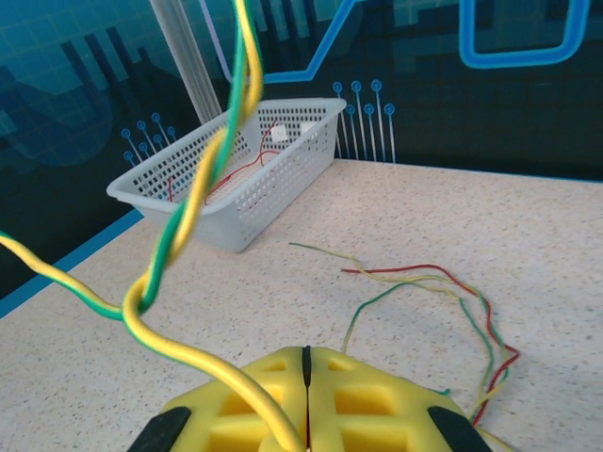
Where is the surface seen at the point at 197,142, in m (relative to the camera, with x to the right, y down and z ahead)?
(-0.195, -0.161, 0.680)

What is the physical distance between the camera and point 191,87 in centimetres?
79.3

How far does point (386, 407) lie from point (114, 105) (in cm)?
76.6

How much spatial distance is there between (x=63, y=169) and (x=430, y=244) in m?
0.615

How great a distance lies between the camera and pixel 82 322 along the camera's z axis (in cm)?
48.7

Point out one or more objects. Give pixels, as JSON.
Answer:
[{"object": "thin yellow-green cable", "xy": [193, 212]}]

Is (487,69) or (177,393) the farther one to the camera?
(487,69)

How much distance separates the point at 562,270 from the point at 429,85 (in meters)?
0.312

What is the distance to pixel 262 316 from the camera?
0.418 meters

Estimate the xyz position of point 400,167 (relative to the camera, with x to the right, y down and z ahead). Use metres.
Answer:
(0.162, -0.103, 0.608)

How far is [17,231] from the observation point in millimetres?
600

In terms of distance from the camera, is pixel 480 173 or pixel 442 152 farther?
pixel 442 152

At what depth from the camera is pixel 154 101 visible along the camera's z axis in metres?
0.743

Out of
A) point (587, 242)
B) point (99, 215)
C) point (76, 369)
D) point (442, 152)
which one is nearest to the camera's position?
point (587, 242)

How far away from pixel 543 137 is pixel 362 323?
359 mm

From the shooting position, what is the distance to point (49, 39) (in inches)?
23.15

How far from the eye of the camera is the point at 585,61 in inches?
16.46

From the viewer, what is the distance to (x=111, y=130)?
68.9cm
